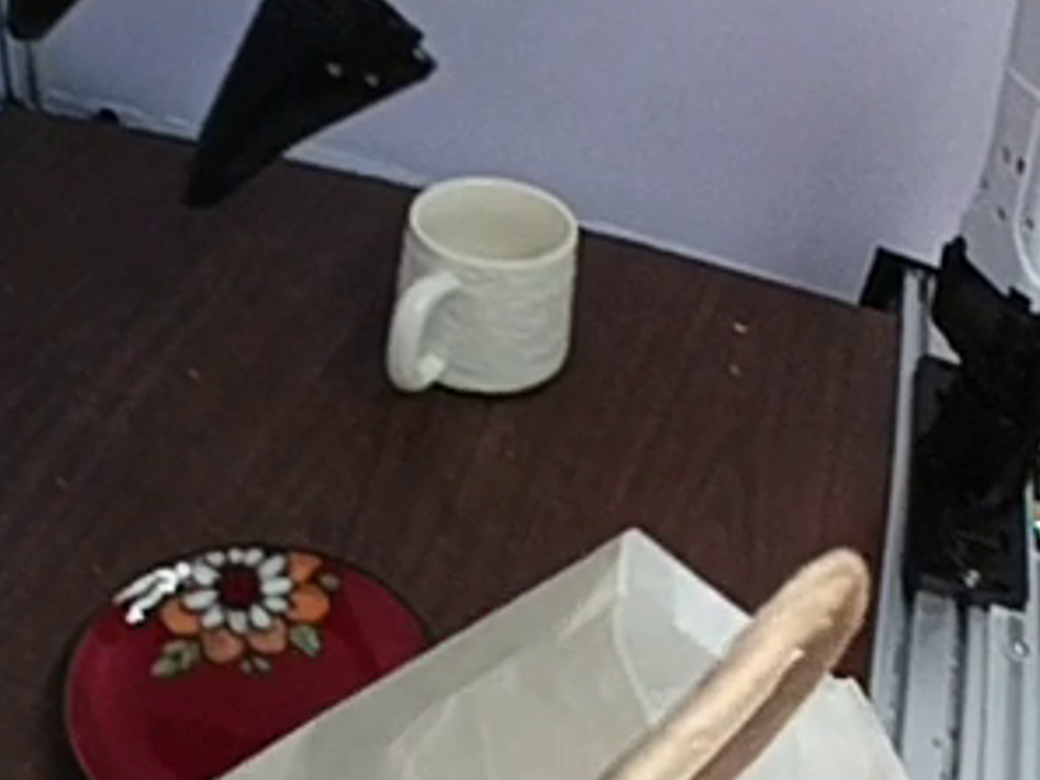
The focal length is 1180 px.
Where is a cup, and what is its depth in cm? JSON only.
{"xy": [484, 281], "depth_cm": 59.5}
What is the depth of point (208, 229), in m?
0.76
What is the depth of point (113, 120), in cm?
94.2
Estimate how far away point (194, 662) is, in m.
0.50
